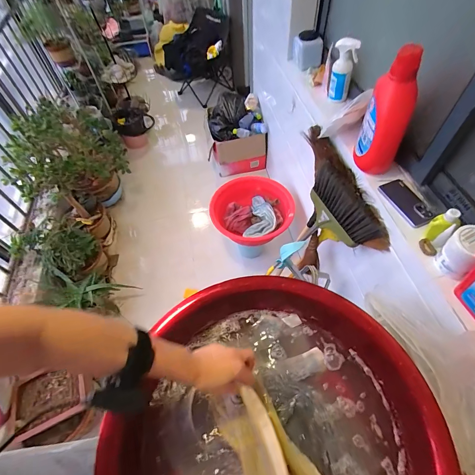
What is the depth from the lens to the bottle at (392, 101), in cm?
76.2
